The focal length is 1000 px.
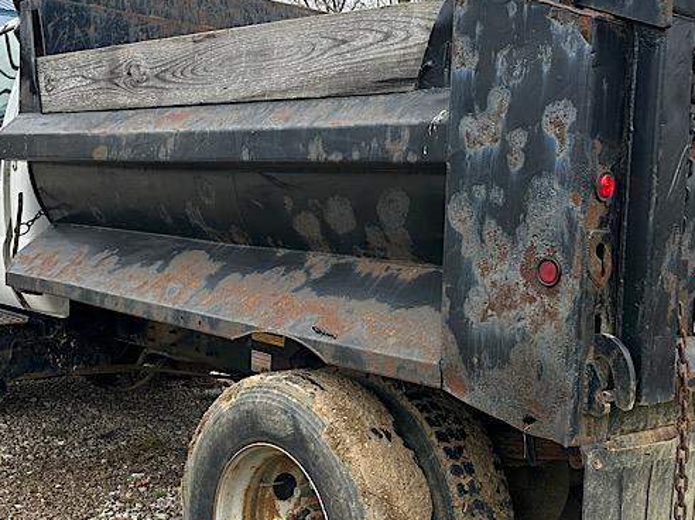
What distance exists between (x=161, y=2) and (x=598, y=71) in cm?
314

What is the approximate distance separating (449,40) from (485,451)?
3.59 feet

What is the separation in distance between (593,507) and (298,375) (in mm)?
904

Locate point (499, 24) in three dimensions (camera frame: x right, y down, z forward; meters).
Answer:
(0.35, -0.54, 2.28)

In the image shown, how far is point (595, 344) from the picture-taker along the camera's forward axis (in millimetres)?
2187

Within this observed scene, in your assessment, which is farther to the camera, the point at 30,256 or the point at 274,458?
the point at 30,256

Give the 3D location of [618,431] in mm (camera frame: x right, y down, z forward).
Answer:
(620, 393, 2281)

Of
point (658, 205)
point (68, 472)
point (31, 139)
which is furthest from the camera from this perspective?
point (68, 472)

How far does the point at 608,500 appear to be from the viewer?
2.30 m

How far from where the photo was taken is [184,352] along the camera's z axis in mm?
4198

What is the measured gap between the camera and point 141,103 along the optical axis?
361cm

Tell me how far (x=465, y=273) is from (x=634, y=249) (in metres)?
0.40

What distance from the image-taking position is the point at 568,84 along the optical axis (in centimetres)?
216

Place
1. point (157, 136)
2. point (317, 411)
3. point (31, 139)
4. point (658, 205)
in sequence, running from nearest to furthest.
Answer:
point (658, 205) → point (317, 411) → point (157, 136) → point (31, 139)

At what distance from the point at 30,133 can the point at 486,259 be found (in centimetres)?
252

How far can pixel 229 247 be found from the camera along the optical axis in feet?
11.2

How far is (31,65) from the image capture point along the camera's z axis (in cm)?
431

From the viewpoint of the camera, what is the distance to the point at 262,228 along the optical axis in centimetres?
322

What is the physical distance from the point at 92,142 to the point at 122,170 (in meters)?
0.16

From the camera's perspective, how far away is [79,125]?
3.92 metres

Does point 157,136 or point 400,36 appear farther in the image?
point 157,136

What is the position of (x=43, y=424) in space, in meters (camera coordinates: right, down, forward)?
(-1.77, 0.96, 5.88)

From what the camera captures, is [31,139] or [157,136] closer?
[157,136]
